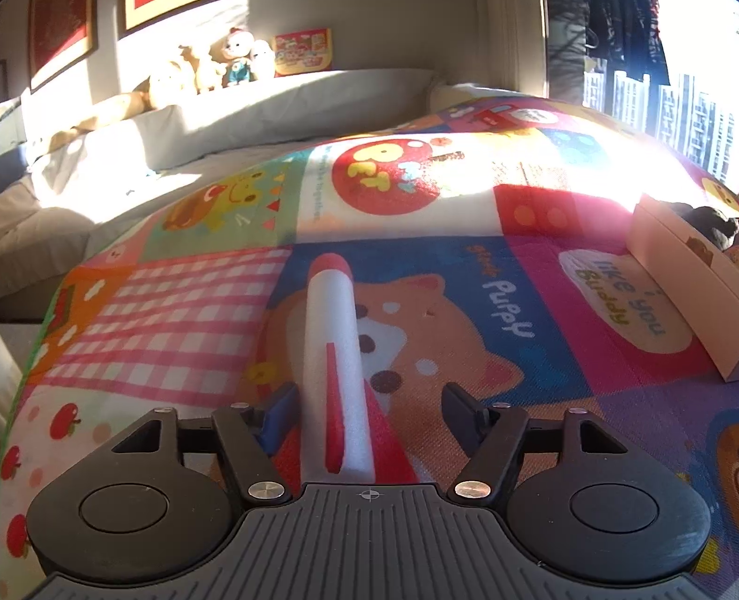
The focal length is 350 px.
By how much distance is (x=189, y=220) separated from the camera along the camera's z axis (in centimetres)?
35.8

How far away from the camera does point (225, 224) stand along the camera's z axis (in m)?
0.34

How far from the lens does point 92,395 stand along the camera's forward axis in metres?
0.17

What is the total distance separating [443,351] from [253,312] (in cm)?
12.9

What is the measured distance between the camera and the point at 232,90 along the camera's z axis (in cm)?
116.9

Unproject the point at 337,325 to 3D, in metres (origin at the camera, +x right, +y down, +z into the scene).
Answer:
(-0.016, 0.013, 0.176)

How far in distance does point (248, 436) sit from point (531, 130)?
1.515 ft

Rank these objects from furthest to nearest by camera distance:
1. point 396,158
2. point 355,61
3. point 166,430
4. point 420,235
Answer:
point 355,61
point 396,158
point 420,235
point 166,430

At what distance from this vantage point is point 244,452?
0.07m

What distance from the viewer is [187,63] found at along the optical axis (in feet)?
3.78

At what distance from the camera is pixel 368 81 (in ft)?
3.69

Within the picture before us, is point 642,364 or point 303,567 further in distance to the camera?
point 642,364

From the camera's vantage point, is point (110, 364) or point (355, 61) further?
point (355, 61)

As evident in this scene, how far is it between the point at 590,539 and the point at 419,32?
1.61m

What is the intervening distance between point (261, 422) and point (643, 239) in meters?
0.35

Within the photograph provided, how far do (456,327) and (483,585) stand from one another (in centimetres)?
18.4

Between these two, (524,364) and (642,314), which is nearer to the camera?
(524,364)

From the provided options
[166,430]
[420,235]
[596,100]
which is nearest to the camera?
[166,430]

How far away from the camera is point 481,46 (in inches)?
43.79

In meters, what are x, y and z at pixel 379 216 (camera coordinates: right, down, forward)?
(0.010, -0.080, 0.328)

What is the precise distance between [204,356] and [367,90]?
48.94 inches

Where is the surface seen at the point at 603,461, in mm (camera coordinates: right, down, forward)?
(54, 37, 60)

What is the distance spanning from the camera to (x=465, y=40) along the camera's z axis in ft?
3.75
